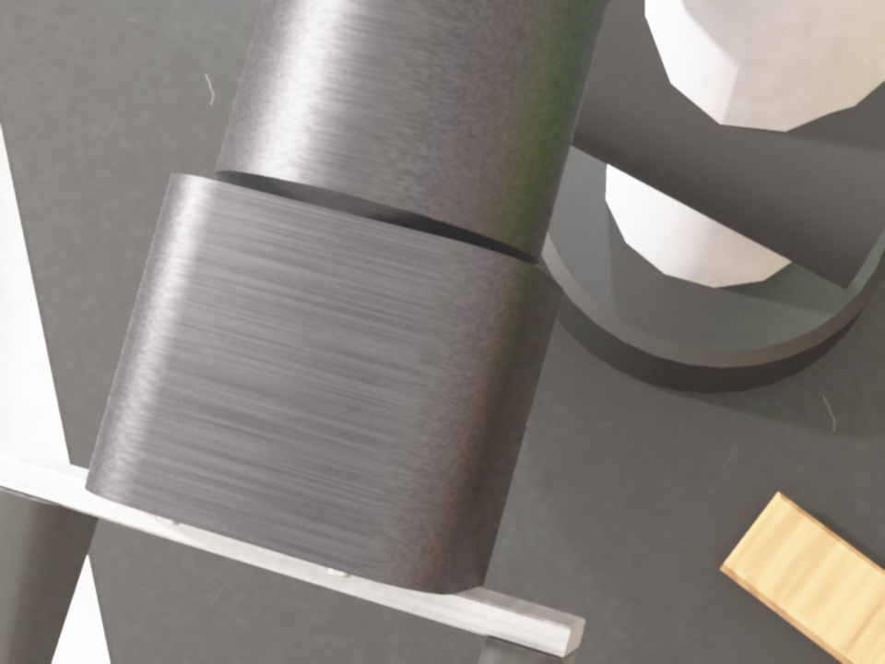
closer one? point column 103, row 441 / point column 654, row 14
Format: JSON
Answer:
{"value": "point column 103, row 441"}
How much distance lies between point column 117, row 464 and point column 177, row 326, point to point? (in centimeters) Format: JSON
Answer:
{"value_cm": 2.7}
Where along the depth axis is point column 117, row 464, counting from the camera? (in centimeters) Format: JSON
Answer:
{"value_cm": 30.1}
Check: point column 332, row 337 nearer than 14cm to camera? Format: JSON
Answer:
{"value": false}
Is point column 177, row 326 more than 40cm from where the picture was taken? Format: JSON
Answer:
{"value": false}
